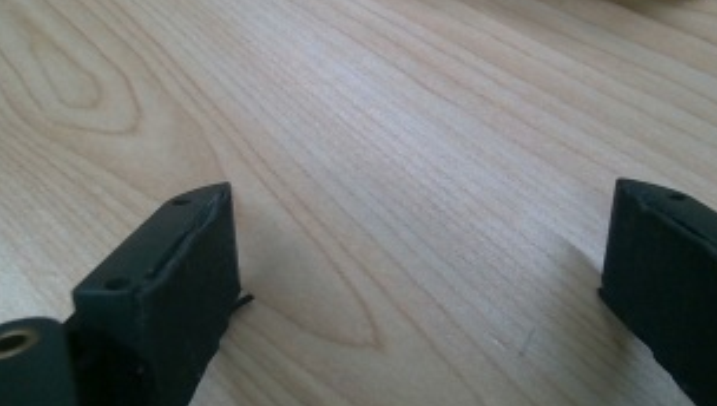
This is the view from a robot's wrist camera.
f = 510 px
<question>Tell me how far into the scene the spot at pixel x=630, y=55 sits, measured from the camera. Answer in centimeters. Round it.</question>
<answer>About 13cm from the camera.</answer>
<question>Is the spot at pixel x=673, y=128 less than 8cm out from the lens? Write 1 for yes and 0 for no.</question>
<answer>0</answer>
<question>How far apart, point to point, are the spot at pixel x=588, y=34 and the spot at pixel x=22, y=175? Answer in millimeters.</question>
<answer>151mm</answer>
